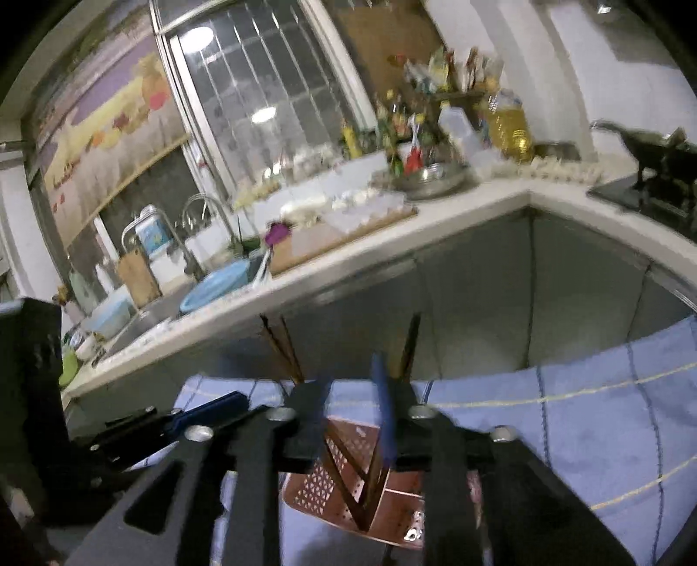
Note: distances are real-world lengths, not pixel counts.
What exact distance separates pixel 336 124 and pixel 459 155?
2.058ft

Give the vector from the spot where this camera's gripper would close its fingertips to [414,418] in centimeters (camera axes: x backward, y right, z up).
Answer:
(5.2, 1.9, -0.1)

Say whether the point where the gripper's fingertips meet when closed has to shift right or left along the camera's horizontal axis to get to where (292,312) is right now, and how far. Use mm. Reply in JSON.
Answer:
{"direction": "left", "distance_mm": 130}

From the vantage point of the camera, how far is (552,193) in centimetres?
47.2

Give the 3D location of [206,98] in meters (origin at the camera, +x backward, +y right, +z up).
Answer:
(-0.866, -0.679, 0.945)

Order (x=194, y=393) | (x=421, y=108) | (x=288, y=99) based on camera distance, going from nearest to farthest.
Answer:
(x=194, y=393) < (x=421, y=108) < (x=288, y=99)

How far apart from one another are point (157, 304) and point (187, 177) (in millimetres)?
565

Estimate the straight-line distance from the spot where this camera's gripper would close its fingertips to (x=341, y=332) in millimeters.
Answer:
508

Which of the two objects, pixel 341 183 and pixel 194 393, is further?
pixel 341 183

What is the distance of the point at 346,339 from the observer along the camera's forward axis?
0.65m

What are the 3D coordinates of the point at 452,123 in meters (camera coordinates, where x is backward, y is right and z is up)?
(-0.725, 0.347, 0.595)

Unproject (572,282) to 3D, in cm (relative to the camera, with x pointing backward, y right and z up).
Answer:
(-50.1, 55.4, 4.1)

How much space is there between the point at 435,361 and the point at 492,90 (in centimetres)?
88.5

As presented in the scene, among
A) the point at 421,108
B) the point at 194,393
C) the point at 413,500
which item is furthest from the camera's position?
the point at 421,108

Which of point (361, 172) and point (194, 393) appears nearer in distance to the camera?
point (194, 393)

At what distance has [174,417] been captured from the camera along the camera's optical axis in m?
0.12

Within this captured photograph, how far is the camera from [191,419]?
11.7 centimetres

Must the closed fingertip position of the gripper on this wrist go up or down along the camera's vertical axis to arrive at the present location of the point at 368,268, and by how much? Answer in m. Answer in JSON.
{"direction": "up", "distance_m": 0.100}

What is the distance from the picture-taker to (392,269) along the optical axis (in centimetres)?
58.1

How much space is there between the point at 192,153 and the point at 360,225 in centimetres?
85.8

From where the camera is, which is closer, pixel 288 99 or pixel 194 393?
pixel 194 393

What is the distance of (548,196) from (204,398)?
0.89 meters

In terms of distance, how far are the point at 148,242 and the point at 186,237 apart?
20.6 cm

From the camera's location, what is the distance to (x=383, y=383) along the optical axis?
3.87 inches

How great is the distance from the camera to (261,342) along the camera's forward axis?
2.038 feet

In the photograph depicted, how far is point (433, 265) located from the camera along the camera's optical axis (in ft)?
1.96

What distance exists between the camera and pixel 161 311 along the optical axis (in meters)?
0.81
